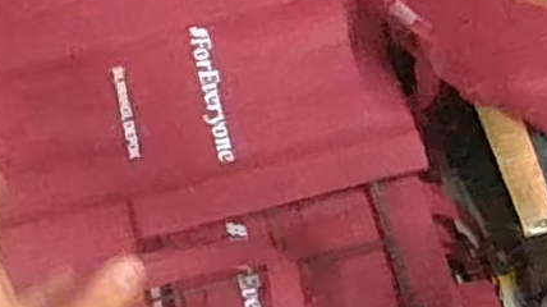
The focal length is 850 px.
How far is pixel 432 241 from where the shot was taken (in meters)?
0.752

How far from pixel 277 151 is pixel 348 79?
0.313 ft

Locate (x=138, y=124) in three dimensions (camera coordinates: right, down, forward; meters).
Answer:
(-0.125, -0.026, 0.818)

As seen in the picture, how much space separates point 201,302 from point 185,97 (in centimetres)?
19.5

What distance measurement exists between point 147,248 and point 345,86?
0.774ft

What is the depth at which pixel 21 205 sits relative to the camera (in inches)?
30.08

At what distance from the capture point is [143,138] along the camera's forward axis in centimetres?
81.0

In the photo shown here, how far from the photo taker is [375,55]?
80.4cm

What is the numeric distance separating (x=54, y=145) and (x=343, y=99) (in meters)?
0.268

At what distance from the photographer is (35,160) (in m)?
0.794

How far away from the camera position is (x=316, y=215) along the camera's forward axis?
780 mm

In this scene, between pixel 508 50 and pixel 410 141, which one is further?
pixel 508 50

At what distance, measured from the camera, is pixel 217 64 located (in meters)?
0.832

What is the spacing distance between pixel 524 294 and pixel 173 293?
86.6cm

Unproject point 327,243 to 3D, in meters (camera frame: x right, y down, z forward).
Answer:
(0.050, 0.082, 0.771)

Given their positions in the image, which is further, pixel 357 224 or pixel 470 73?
pixel 470 73

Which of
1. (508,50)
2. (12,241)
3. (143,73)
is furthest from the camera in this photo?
(508,50)

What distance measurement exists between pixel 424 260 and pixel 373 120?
5.53 inches

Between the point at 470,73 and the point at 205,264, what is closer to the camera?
the point at 205,264

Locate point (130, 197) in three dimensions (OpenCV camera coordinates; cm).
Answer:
(-12.8, 4.0, 78.9)

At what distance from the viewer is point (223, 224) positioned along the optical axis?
0.787 metres

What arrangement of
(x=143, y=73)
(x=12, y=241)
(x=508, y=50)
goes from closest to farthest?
(x=12, y=241), (x=143, y=73), (x=508, y=50)

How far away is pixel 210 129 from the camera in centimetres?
81.0
